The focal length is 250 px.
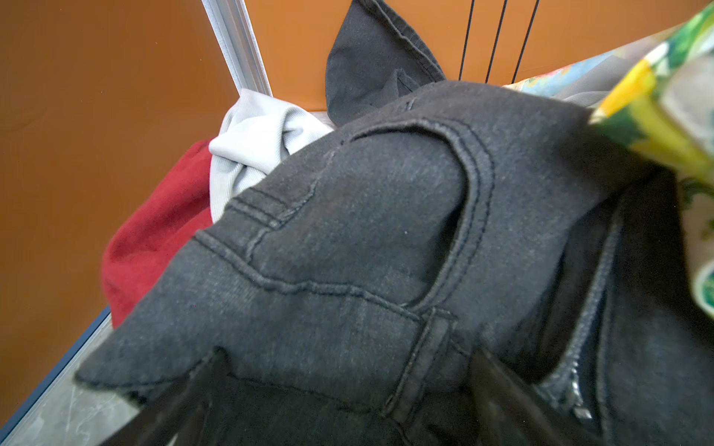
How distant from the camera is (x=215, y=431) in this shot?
0.263 feet

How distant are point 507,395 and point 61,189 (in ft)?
1.185

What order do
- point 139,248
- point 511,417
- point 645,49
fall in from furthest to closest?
point 645,49 → point 139,248 → point 511,417

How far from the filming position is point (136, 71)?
0.919 feet

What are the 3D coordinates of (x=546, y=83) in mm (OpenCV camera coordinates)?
(213, -137, 268)

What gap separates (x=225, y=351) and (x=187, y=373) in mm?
10

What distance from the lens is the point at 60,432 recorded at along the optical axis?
0.522 ft

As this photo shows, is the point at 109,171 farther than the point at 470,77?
No

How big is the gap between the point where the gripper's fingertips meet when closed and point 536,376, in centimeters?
6.3

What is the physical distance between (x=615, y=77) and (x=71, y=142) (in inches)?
18.69

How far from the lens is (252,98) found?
0.198 metres

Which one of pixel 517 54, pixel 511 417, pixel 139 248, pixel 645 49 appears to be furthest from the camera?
pixel 517 54

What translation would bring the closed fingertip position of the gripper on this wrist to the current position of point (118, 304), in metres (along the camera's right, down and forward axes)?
(-0.119, -0.009, 0.035)

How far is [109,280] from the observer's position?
12.4 centimetres

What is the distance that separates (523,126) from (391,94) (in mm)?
299

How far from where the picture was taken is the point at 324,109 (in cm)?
45.8

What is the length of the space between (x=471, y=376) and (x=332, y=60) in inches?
15.15

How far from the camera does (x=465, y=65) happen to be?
364 millimetres

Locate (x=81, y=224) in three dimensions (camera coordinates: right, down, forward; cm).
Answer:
(-26.2, 0.5, 24.4)

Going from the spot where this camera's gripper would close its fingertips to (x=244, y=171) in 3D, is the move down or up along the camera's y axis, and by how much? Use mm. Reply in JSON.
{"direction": "up", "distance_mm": 79}

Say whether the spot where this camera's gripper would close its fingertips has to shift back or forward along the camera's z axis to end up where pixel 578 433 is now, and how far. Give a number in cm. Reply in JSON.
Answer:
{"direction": "back", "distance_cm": 3.5}

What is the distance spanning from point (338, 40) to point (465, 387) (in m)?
0.393

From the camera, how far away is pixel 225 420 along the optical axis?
81 mm

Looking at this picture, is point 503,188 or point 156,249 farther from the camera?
point 156,249

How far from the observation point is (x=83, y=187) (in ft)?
0.808

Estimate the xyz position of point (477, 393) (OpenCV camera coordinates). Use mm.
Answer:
(44, 56, 86)

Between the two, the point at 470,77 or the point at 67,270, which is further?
the point at 470,77
